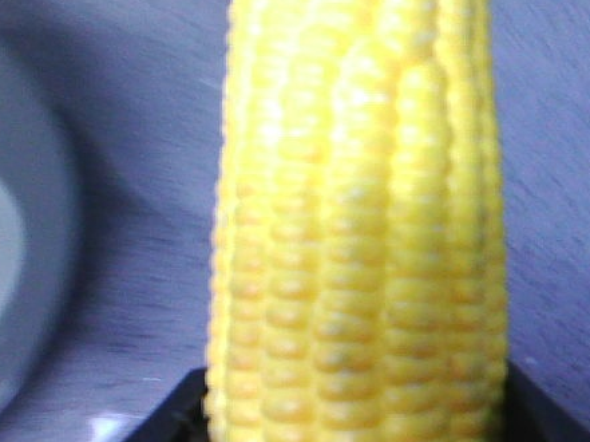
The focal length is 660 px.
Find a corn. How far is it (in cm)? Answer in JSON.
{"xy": [359, 323], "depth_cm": 8.2}
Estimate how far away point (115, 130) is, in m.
0.35
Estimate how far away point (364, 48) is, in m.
0.09
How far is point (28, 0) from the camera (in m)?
0.37
